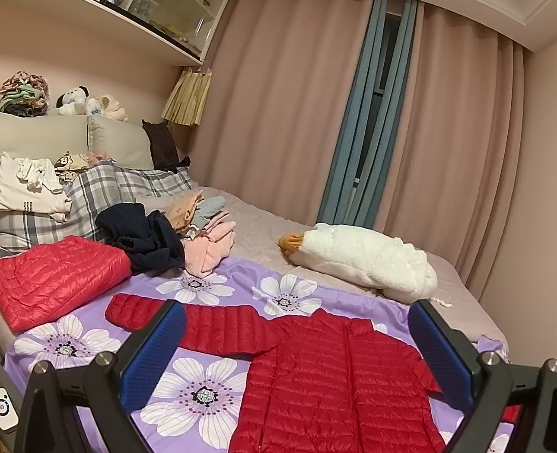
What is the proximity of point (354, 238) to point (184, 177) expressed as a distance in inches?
40.06

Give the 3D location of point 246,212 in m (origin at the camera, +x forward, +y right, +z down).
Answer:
(1.476, -0.180, -0.078)

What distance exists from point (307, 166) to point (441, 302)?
41.32 inches

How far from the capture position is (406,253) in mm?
863

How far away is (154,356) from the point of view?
0.270 ft

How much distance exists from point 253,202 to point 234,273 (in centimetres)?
84.5

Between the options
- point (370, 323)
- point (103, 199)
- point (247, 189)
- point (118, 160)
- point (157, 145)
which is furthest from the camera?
point (247, 189)

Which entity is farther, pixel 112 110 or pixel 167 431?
pixel 112 110

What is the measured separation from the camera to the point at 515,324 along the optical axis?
0.92m

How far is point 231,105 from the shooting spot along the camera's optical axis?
155.9cm

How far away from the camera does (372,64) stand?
1321 millimetres

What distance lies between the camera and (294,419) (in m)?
0.35

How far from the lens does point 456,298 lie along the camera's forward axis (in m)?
0.90

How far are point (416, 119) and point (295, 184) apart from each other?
32.94 inches

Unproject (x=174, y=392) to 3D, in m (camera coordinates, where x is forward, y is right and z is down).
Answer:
(0.376, -0.188, 0.288)

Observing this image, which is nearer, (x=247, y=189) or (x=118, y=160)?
(x=118, y=160)

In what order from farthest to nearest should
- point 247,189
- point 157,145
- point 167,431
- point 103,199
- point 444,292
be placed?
point 247,189, point 157,145, point 444,292, point 103,199, point 167,431

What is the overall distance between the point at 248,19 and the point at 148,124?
986 millimetres

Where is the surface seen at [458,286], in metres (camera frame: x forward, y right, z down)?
(1.038, 0.850, 0.290)

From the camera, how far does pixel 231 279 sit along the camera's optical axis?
87.2cm

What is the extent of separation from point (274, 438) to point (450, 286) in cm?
106.1

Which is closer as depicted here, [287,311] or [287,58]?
[287,311]

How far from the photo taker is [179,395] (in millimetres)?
373
